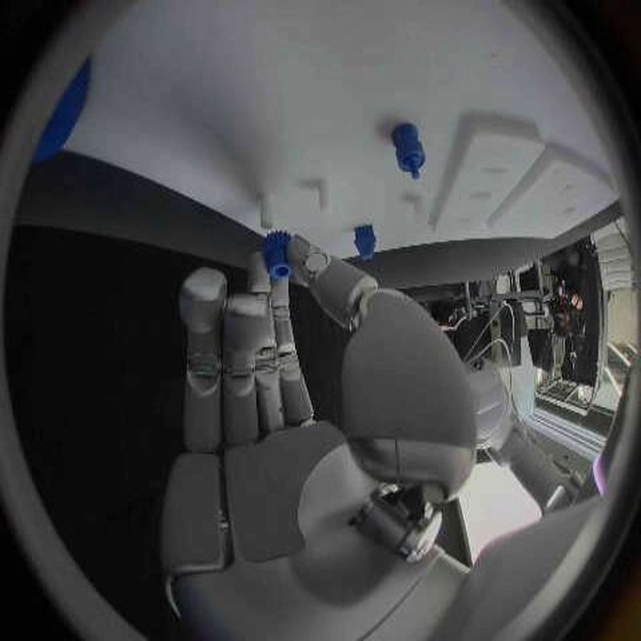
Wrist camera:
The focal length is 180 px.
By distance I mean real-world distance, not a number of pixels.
Compute the norm of the vector from point (287, 190) to point (217, 223).
3.0 inches
Order point (466, 262) and point (422, 159) by distance to the camera: which is closest?
point (422, 159)
Measure the straight-line distance from point (188, 195) to point (385, 229).
6.9 inches
What is the Euclidean distance between point (422, 159) and point (239, 196)?
4.4 inches
depth from camera for point (188, 195)
3.6 inches
quick check: point (385, 229) or point (287, 190) closer to cam?
point (287, 190)
